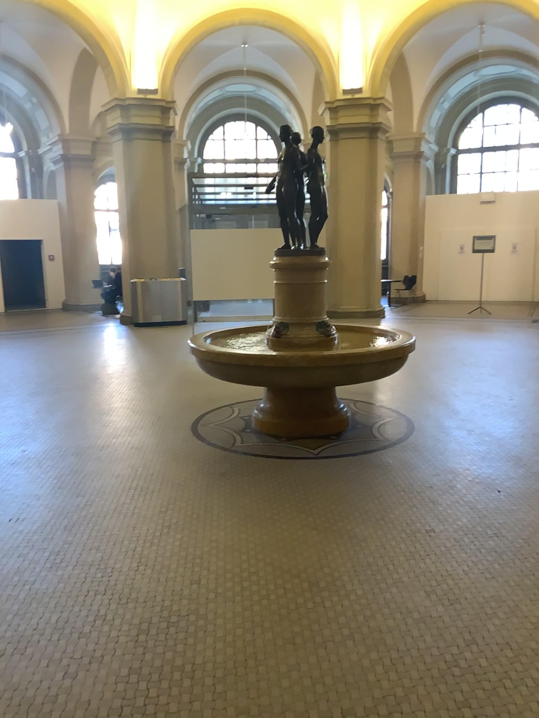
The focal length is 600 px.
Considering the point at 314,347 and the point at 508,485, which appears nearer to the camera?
the point at 508,485

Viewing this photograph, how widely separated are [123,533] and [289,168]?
3.16m

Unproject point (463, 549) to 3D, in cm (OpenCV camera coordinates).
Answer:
(99, 101, 303)

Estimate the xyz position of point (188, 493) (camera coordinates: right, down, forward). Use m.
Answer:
(-0.51, 0.91, 3.81)

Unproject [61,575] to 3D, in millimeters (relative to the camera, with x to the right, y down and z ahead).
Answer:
(-992, 1076, 2859)

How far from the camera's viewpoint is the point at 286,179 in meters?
4.93

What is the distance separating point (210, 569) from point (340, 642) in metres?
0.79

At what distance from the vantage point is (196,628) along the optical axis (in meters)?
2.44

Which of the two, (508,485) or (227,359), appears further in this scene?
(227,359)

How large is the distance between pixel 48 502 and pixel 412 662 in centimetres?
242

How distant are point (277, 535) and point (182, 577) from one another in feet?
2.03

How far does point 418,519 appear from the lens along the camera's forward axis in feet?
11.1

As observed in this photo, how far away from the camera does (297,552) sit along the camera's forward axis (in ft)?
9.99

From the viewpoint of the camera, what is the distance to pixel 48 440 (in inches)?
190

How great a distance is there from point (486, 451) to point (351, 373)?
115cm

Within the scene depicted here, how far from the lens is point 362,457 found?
4438mm

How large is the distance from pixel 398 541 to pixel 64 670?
1.72 metres

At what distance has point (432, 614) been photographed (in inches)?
98.7

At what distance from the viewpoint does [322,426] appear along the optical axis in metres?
4.98

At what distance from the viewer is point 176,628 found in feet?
8.02
